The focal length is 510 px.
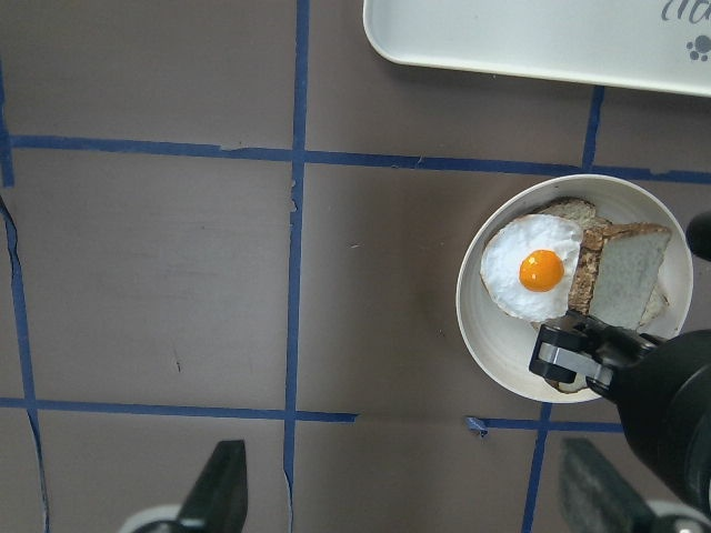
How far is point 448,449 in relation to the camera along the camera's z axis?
497mm

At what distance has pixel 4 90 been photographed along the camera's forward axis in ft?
1.352

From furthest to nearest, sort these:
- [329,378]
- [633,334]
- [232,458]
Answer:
[329,378] > [633,334] > [232,458]

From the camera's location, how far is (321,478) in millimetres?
504

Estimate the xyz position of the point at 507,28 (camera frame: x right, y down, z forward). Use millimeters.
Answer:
(115, -187, 404)

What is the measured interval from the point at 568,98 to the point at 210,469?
0.404 meters

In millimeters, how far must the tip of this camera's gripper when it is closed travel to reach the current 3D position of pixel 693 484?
127

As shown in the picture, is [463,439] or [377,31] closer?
[377,31]

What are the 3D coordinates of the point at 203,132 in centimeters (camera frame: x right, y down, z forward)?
(-12.9, -10.9, 42.2)

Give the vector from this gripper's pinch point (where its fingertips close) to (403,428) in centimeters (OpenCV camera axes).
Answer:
(3.0, 9.7, 33.1)

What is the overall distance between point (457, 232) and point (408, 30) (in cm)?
16.8

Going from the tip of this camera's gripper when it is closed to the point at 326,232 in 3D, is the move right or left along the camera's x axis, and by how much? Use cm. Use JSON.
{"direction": "left", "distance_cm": 4.2}

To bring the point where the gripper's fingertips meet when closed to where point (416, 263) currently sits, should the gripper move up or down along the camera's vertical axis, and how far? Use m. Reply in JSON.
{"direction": "up", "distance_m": 0.060}

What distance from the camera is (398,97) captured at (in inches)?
16.42

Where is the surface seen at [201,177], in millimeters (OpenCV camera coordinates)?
(-133, -74, 431)

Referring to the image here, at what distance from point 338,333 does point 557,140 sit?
9.87 inches

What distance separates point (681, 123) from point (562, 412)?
0.276 meters

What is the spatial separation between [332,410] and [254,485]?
11.3 centimetres

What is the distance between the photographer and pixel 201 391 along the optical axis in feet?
1.572

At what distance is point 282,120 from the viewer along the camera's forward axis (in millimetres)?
421

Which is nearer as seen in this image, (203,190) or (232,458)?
(232,458)

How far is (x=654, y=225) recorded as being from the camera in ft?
1.248

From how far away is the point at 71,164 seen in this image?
427 mm

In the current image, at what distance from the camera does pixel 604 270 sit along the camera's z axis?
35.5 centimetres

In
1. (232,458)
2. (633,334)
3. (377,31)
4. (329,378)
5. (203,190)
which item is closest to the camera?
(232,458)

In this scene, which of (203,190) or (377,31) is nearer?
(377,31)

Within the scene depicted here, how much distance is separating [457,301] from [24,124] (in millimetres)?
384
